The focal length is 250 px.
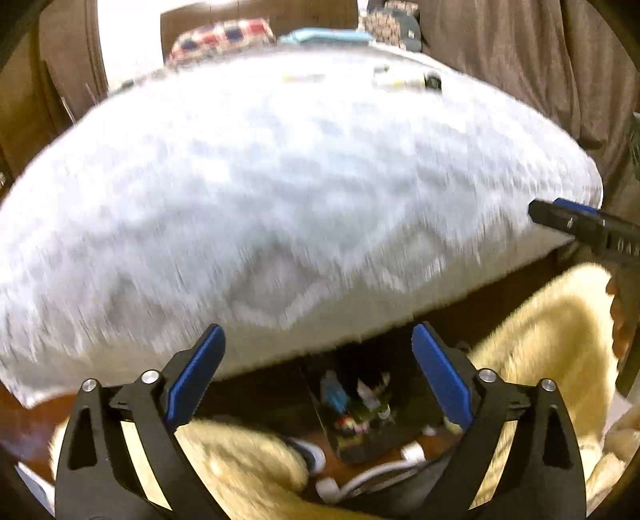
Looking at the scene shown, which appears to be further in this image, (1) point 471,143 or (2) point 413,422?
(2) point 413,422

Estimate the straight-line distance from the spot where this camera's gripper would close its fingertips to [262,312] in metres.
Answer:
0.041

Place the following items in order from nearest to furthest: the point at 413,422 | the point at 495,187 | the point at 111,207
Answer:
the point at 111,207 → the point at 495,187 → the point at 413,422

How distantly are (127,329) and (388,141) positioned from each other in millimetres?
227

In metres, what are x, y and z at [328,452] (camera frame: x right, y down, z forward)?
(0.018, 0.406, 0.398)

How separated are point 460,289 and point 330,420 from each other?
0.387 m

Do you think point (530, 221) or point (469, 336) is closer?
point (530, 221)

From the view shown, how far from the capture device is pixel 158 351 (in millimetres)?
140

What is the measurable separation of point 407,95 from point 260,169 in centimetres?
23.6

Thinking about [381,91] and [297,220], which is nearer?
[297,220]

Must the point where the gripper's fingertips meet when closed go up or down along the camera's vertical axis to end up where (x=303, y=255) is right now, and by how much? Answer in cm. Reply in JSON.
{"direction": "up", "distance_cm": 3.6}

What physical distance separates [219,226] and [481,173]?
202mm

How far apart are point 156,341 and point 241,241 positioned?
0.312ft

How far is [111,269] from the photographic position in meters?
0.110

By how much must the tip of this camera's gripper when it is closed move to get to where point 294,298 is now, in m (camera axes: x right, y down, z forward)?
(-0.016, -0.010, 0.021)

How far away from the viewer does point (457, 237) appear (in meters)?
0.169

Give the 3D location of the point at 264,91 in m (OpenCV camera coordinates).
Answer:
(-0.069, -0.208, 0.251)

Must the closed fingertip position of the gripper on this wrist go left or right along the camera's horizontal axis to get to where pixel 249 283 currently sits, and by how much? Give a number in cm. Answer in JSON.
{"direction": "left", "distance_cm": 4.0}

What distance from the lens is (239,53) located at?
2.707ft

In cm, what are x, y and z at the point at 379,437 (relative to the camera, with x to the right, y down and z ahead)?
(12.9, 38.6, 41.6)

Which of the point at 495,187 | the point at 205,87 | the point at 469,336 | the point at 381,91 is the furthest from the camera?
the point at 469,336

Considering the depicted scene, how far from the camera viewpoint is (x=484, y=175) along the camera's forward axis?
167 millimetres

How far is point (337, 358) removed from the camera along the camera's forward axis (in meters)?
0.513

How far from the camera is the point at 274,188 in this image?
0.138m

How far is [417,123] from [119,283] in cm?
26.1

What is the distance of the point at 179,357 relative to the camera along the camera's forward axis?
7.8 centimetres

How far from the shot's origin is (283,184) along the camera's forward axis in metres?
0.139
